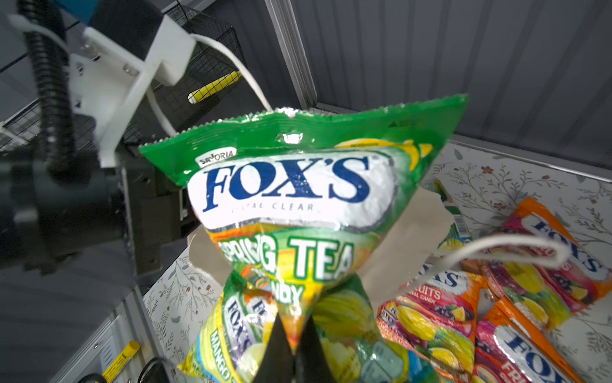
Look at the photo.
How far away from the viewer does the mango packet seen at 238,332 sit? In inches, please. around 3.8 inches
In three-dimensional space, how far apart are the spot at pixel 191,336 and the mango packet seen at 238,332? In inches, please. around 18.1 inches
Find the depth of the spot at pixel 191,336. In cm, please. around 44.5 centimetres
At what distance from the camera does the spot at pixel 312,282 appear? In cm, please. around 6.6 centimetres
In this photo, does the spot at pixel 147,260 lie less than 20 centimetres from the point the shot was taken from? yes
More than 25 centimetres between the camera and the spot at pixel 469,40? yes
